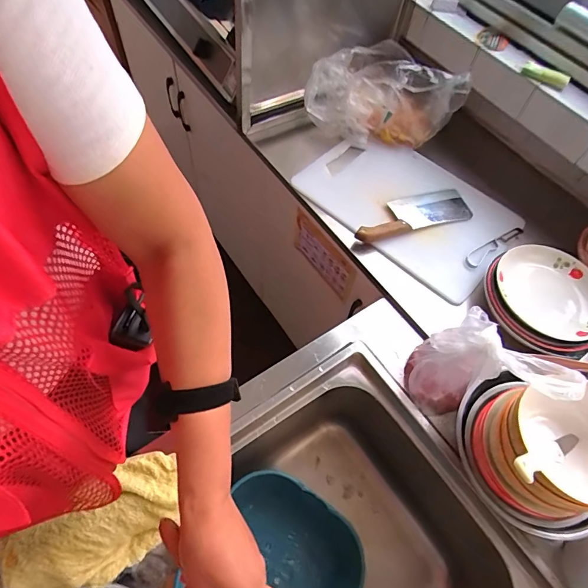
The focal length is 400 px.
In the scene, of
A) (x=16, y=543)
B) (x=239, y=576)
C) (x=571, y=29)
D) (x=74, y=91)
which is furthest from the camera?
(x=571, y=29)

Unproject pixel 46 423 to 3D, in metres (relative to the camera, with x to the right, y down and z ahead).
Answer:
(-0.221, 0.116, 0.356)

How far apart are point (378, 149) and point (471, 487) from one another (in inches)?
28.47

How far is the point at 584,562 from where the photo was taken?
20.67 inches

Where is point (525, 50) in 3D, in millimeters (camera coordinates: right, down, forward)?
(470, -494, 809)

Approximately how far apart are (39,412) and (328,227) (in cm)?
60.4

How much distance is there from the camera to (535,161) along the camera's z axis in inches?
36.89

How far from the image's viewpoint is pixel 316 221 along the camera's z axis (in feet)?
2.748

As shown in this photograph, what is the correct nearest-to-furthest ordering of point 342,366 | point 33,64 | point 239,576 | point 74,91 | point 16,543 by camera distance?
point 33,64, point 74,91, point 239,576, point 16,543, point 342,366

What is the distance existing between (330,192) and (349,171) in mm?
97

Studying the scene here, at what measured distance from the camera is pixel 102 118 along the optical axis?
24.8 centimetres

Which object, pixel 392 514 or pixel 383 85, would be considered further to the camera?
pixel 383 85

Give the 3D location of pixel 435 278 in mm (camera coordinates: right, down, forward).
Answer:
(271, -30, 760)

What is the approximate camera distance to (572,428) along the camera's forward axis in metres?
0.509

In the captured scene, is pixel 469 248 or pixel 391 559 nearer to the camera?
pixel 391 559

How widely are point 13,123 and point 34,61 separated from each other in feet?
0.122

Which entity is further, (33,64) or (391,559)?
(391,559)

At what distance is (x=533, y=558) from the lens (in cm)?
53.7

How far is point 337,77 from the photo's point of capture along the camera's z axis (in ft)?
2.863

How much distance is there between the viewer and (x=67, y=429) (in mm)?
381

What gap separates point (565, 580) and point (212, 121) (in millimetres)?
1132

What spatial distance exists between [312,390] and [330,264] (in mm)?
329

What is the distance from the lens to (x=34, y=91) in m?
0.216
